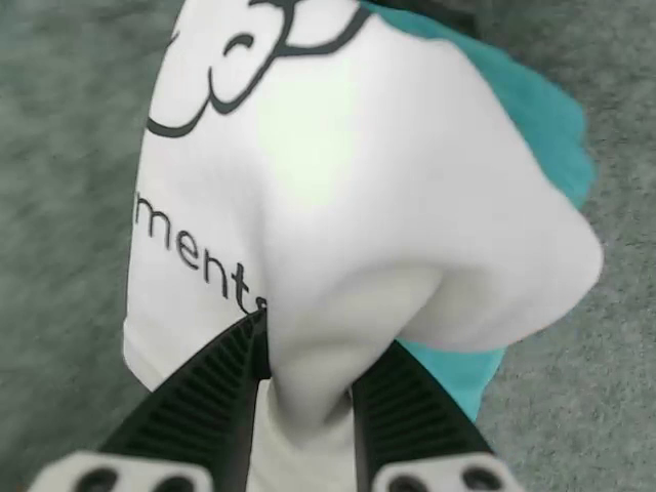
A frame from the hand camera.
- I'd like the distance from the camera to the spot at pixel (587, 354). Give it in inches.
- Depth: 11.8 in.
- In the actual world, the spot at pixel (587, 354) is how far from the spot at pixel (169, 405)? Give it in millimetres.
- approx 287 mm
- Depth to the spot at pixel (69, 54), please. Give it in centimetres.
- Depth: 20.8 cm.
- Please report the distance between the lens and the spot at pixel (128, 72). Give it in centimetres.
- 21.4 cm from the camera.
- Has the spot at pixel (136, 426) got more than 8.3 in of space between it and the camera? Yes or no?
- No.
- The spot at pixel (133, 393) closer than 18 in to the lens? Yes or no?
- Yes.
